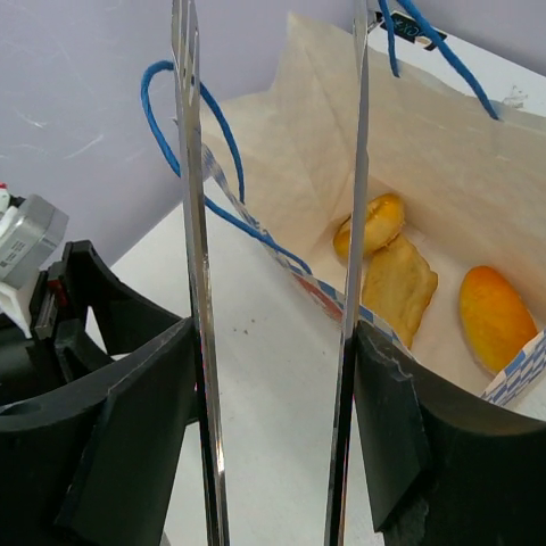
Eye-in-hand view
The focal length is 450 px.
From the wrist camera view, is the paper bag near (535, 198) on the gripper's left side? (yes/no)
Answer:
No
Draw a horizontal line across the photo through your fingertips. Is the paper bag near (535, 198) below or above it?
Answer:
Above
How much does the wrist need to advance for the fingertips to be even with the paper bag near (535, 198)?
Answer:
147 millimetres
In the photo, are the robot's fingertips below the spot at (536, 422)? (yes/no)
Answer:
No
